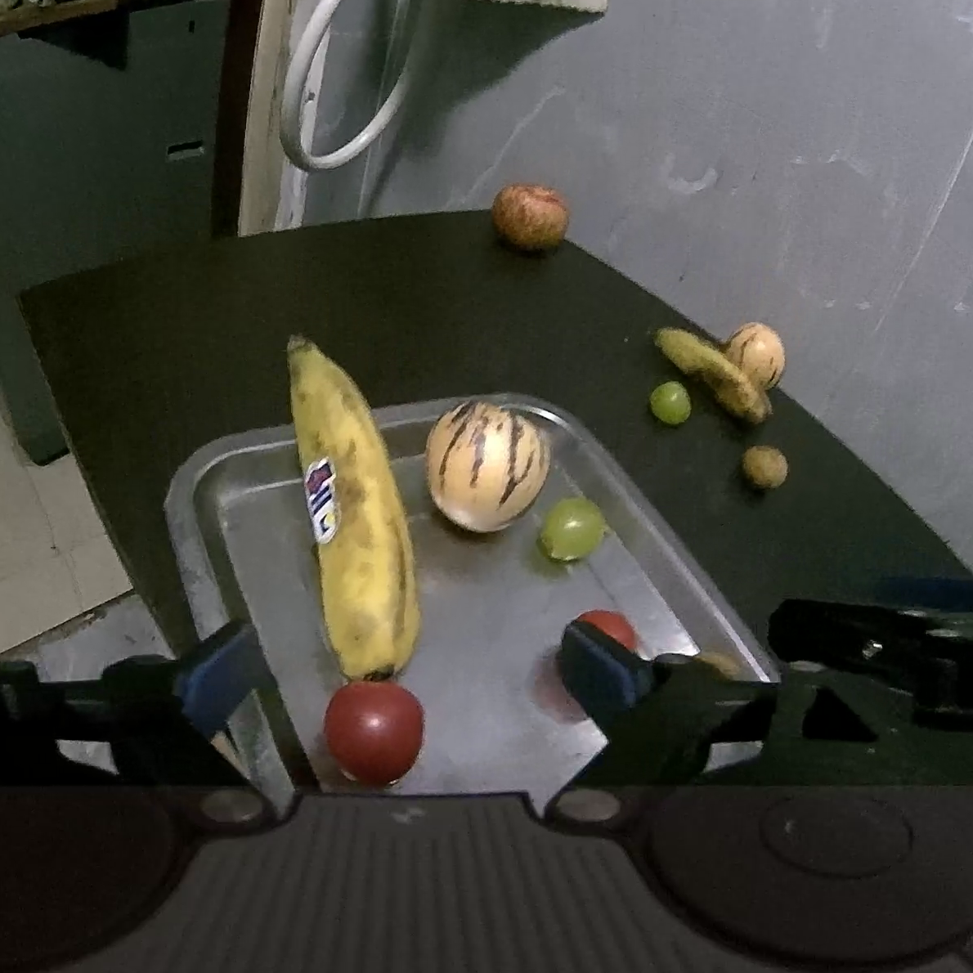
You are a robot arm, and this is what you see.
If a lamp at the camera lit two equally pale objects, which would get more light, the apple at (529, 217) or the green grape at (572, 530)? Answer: the green grape
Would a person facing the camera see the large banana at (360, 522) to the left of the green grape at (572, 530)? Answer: no
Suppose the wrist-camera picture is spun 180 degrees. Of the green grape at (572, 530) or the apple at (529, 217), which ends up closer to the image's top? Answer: the green grape
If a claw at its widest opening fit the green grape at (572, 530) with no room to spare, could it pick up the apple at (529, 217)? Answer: no
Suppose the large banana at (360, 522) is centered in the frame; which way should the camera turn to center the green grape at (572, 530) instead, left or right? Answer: right
